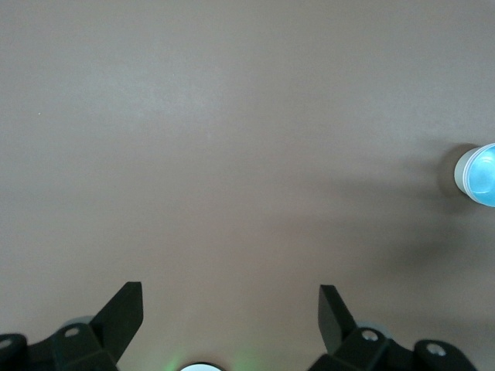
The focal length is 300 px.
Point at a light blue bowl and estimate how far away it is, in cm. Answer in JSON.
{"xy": [475, 168], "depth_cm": 56.2}
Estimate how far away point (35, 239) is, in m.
0.648
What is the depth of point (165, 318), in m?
0.675
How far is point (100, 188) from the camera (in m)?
0.626
